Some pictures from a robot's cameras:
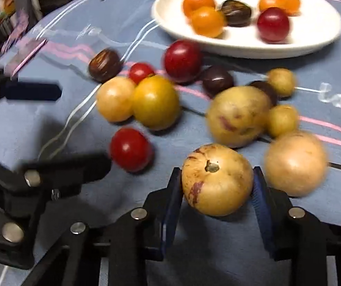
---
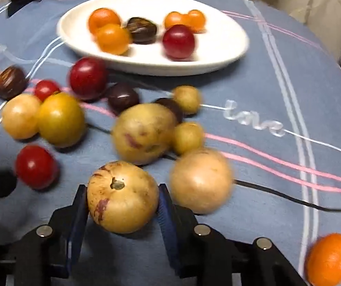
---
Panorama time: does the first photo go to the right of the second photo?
No.

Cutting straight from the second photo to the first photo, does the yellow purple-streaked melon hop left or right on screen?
Right.

